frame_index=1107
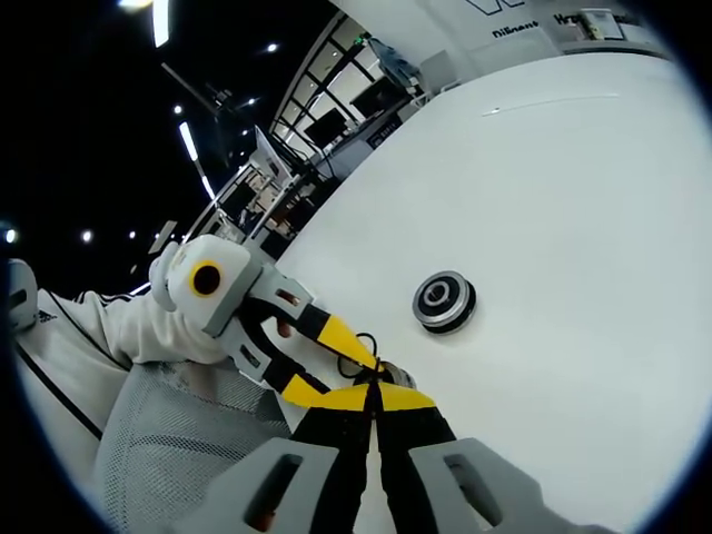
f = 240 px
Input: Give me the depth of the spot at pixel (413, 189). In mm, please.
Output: 323 mm.
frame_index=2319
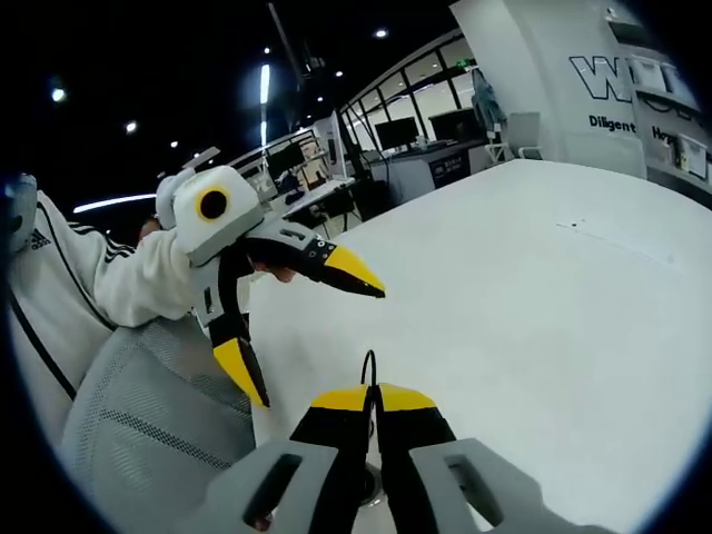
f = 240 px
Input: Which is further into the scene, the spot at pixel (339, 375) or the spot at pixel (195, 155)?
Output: The spot at pixel (195, 155).
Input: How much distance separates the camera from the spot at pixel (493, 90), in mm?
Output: 1564 mm.
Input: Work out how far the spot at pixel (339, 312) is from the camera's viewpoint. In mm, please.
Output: 344 mm.
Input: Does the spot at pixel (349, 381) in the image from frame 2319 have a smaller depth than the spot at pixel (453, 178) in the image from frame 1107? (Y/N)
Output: Y.
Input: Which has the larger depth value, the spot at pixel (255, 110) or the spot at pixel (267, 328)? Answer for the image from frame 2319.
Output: The spot at pixel (255, 110).
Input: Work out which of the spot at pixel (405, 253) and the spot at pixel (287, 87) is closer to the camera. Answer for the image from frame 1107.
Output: The spot at pixel (405, 253).
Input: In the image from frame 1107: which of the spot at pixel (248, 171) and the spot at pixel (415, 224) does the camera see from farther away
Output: The spot at pixel (248, 171).
